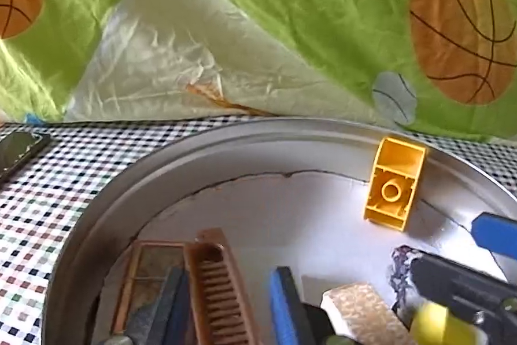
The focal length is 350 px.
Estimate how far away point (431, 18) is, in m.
0.28
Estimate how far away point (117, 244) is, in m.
0.21
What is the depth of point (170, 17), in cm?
32.8
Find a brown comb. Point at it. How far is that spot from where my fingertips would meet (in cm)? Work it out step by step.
Where the fingertips would meet: pixel (226, 281), depth ~ 13.1 cm
Brown comb: pixel (223, 319), depth ~ 14.4 cm
Forward = object depth - fingertip depth = 14.4 - 13.1 = 1.3 cm
Right of the fingertips ~ -0.1 cm
Down from the fingertips ~ 2.1 cm
Distance = sqrt(forward**2 + right**2 + down**2) = sqrt(1.3**2 + (-0.1)**2 + 2.1**2) = 2.5 cm
